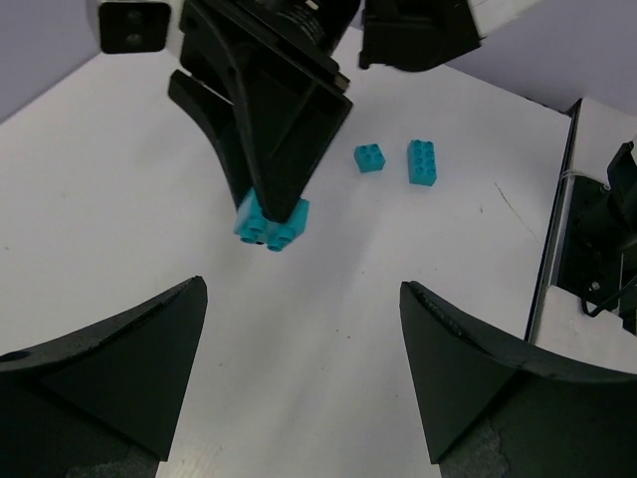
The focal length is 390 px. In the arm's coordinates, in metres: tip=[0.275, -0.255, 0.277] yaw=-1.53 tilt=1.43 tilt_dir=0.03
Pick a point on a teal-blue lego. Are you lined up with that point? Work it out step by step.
Teal-blue lego: at (421, 154)
Where the gripper would land if lowered vertically: (283, 401)
Gap right in the image ≈ 0.169 m
Gap up in the image ≈ 0.316 m
Image right, in the arm's axes = (cos(yaw), sin(yaw)) = (cos(-1.53), sin(-1.53)) = (0.041, -0.999)
Image up, in the arm's axes = (-sin(yaw), cos(yaw)) = (0.999, 0.041)
Move = gap right * image right + gap up * image up = 0.169 * (0.041, -0.999) + 0.316 * (0.999, 0.041) = (0.323, -0.156) m
Target = tip + move = (0.275, -0.255) + (0.323, -0.156) = (0.598, -0.411) m
Distance to move = sqrt(0.323^2 + (-0.156)^2) = 0.359 m
Lined up (within 0.02 m)? 0.359 >= 0.02, so no
